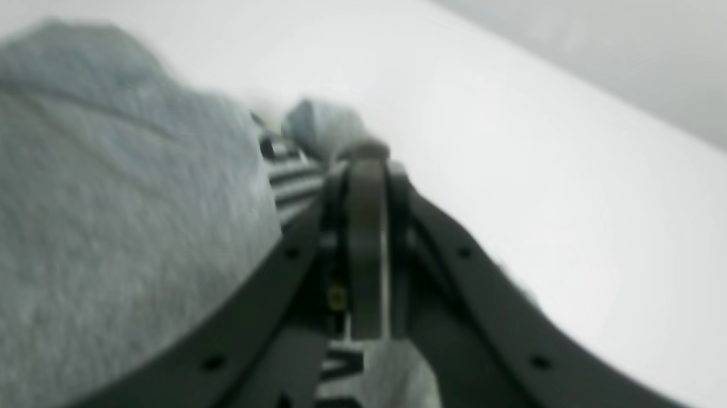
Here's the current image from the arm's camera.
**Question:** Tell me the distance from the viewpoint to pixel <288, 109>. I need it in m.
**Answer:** 0.331 m or so.

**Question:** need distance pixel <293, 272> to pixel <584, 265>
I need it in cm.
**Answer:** It comes to 30.9 cm.

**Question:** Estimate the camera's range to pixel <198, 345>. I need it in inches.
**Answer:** About 2.5 in.

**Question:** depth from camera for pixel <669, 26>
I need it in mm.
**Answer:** About 426 mm from the camera.

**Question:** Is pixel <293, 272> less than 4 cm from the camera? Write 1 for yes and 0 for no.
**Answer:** 0

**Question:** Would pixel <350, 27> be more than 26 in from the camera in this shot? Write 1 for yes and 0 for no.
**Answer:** 0

